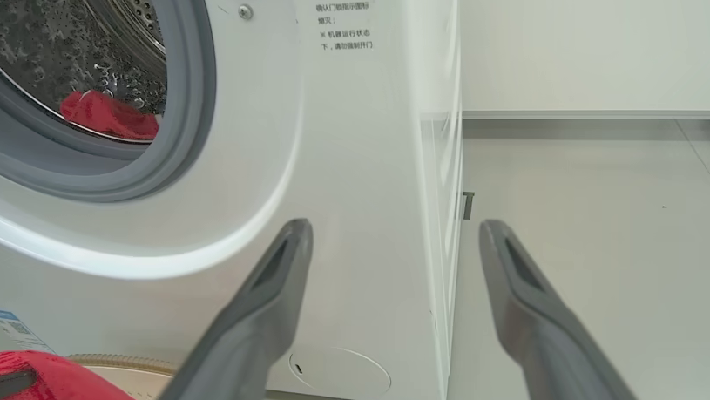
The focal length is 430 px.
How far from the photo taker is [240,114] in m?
0.28

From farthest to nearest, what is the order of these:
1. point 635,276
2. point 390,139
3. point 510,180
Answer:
point 510,180
point 635,276
point 390,139

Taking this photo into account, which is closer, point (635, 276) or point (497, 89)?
point (635, 276)

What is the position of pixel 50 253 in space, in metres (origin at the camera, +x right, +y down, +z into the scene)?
(-0.289, 0.050, 0.417)

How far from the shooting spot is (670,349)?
19.41 inches

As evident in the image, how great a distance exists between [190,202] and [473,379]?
37.1 centimetres

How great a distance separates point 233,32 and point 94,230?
0.26 m

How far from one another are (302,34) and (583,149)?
776mm

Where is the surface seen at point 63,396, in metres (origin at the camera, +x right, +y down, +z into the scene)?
(-0.179, 0.121, 0.269)

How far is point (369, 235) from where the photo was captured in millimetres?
304

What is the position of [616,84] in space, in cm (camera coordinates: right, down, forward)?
(47.1, -21.0, 74.7)

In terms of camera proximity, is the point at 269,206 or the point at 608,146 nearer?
the point at 269,206

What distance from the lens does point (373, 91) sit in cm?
23.5

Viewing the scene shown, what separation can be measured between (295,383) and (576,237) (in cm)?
47.0

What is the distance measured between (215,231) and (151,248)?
0.08 metres

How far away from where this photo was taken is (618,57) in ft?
2.34

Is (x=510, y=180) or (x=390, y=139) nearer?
(x=390, y=139)

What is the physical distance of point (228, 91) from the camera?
0.908ft

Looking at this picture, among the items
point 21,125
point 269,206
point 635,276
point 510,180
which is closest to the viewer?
point 269,206

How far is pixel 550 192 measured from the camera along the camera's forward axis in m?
0.75

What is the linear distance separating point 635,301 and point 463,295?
0.23 metres

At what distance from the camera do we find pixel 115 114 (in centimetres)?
42.6

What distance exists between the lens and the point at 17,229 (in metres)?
0.42
